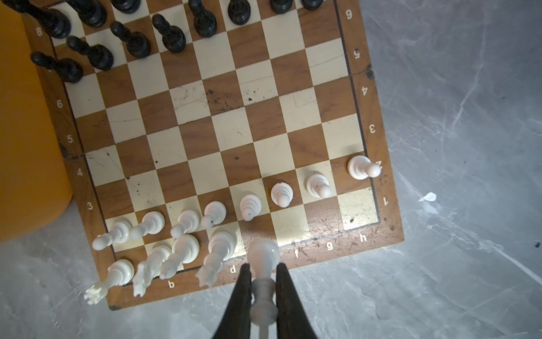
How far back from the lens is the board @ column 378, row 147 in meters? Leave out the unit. 0.137
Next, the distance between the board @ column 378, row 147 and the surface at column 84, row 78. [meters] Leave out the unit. 0.223
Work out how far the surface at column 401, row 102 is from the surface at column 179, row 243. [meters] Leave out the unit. 0.197
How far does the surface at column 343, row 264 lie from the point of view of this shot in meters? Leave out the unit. 0.161
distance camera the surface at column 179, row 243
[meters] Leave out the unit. 0.139
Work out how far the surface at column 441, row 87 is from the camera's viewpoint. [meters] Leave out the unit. 0.147
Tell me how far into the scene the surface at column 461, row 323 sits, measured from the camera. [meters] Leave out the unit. 0.161
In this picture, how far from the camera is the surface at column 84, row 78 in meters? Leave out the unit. 0.142
